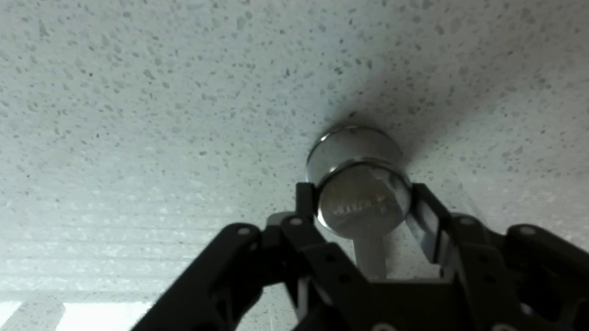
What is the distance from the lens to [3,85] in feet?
0.536

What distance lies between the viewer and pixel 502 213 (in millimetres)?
209

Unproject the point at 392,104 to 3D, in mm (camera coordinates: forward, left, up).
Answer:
(171, -48, 32)

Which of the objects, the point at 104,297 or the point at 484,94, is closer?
the point at 484,94

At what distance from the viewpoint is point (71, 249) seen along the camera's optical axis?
219 millimetres

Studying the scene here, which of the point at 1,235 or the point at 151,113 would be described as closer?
the point at 151,113

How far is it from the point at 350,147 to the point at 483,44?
78 mm

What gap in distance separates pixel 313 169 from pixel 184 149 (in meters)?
0.071

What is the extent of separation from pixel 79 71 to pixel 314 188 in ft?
0.407

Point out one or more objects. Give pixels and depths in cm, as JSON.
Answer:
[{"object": "speckled counter", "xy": [161, 114], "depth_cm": 17.2}, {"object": "measuring cup", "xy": [361, 213], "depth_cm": 15.7}]

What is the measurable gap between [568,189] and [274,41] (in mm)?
191

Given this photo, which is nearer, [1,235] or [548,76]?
[548,76]

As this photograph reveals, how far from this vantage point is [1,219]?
20.5 centimetres

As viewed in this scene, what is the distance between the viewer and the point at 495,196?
202mm

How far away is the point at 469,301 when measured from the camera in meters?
0.078

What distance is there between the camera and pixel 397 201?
15.5 centimetres

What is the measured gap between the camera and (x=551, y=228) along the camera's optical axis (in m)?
0.217

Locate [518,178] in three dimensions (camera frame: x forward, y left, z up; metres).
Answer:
(0.196, -0.129, -0.007)
